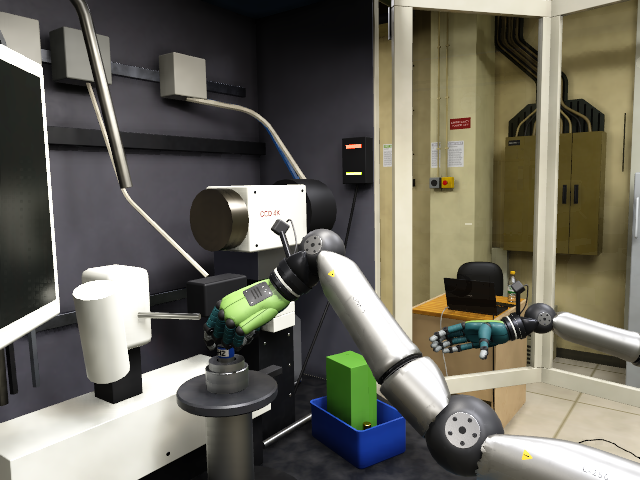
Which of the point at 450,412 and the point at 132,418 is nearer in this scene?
the point at 450,412

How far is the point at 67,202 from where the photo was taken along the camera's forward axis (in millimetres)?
1235

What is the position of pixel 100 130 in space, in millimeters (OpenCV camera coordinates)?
(-529, -264, 1261)

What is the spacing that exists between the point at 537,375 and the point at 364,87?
1.058m

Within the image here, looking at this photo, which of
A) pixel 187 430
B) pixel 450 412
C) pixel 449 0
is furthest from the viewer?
pixel 449 0

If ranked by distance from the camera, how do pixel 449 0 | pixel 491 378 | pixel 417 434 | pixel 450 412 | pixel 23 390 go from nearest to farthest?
pixel 450 412
pixel 23 390
pixel 417 434
pixel 449 0
pixel 491 378

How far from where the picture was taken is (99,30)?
127.9 cm

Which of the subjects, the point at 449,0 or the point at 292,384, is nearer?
the point at 292,384

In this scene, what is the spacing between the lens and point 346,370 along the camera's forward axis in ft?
3.947

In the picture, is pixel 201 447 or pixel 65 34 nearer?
pixel 201 447

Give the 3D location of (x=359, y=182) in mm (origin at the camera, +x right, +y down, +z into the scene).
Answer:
(112, -163, 1483)

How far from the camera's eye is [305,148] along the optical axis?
163.5cm

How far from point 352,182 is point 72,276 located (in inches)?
30.29

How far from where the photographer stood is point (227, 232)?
3.712ft

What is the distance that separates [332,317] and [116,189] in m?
0.734

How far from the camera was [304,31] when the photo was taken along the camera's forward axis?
62.80 inches

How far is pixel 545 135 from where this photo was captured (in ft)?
5.266

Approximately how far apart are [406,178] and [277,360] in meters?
0.624

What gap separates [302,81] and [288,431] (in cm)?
101.6

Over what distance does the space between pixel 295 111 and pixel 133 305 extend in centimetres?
93.9

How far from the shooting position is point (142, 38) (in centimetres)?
137.5

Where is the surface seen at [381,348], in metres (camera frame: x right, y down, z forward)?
(0.081, 0.143, 0.692)

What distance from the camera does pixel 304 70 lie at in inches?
63.35
